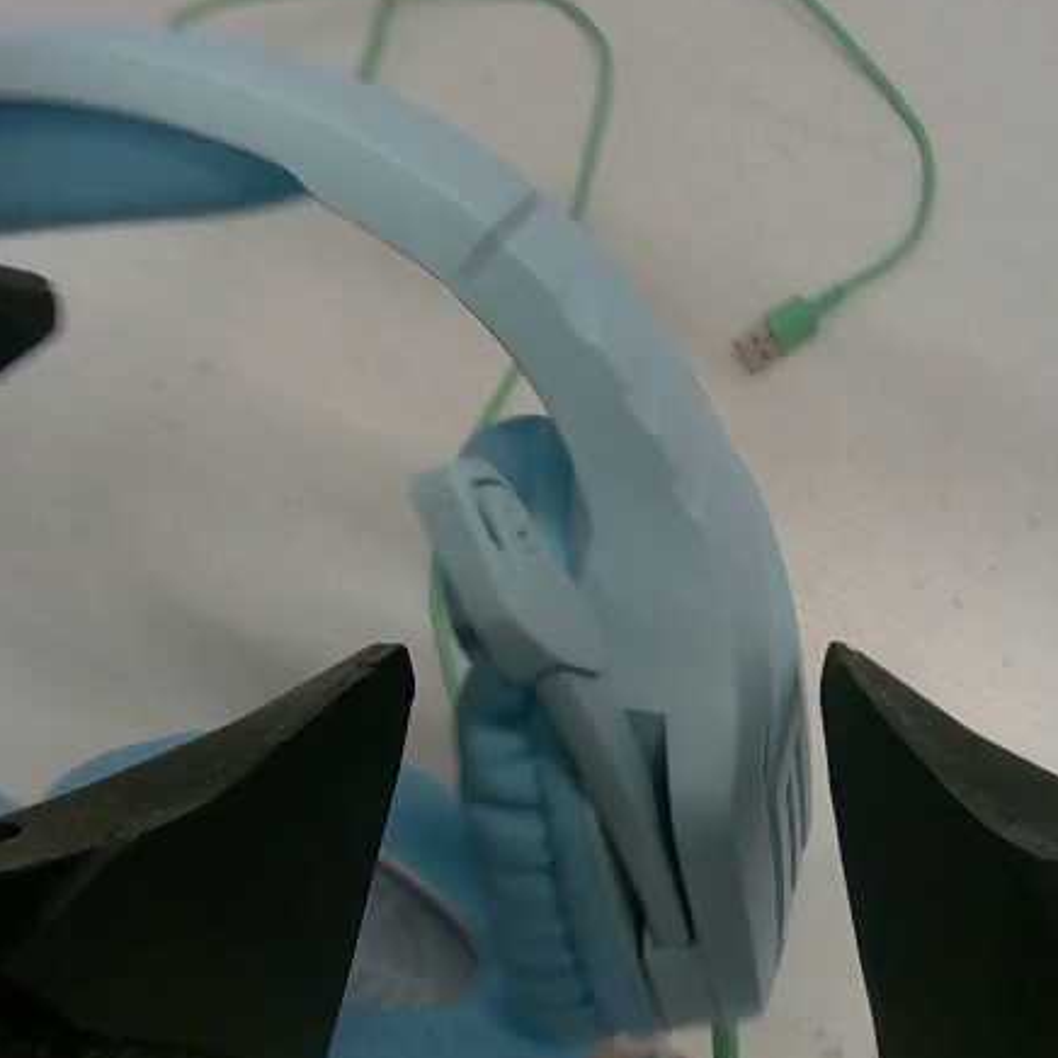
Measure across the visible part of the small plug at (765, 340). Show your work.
True size ≈ 3.4 cm
Edges: (737, 360), (818, 306)
Size in pixels = √((818 - 737)² + (360 - 306)²) = 97 px
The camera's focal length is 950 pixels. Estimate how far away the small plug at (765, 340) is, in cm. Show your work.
Distance from the camera = focal length × true size / size in pixels = 950 × 3.4 / 97 = 33.3 cm
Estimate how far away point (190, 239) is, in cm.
35.4
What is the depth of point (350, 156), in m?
0.109
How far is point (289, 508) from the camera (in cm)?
33.5
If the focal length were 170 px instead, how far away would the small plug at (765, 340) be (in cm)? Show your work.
Distance from the camera = focal length × true size / size in pixels = 170 × 3.4 / 97 = 6.0 cm
